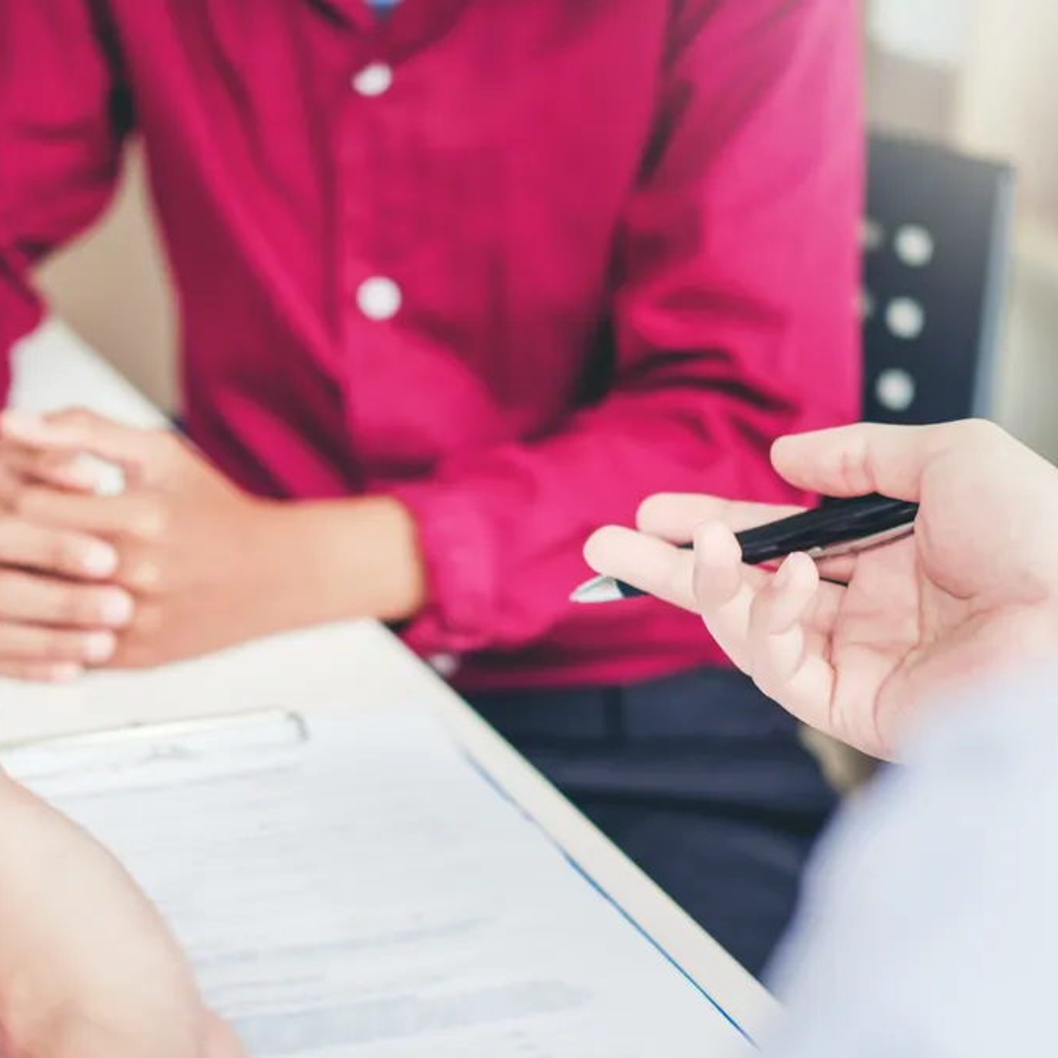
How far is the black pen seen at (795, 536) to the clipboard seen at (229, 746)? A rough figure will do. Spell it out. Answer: Twenty centimetres
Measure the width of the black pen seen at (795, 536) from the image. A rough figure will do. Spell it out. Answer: One centimetre
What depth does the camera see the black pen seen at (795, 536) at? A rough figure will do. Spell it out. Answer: Eighty centimetres
